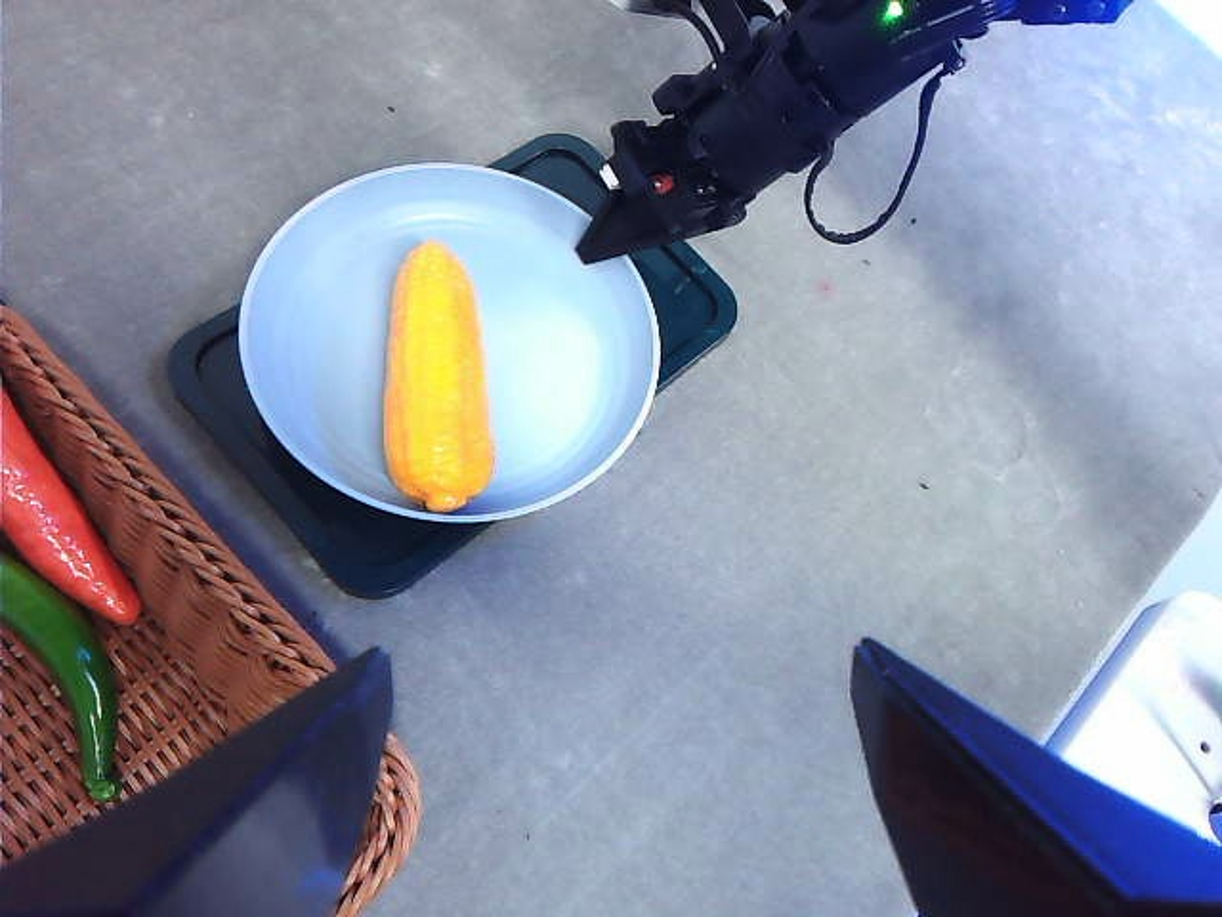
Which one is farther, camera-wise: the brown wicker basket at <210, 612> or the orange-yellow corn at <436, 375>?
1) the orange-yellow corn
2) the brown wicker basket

1

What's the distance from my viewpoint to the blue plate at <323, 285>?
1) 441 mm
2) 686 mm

1

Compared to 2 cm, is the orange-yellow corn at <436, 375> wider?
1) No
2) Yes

2

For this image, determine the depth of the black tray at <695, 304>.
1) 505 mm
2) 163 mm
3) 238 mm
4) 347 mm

1

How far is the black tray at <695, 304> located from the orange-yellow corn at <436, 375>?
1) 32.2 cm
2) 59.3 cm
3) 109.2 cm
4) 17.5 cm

4

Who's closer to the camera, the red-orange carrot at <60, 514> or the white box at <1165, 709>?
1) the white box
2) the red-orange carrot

2

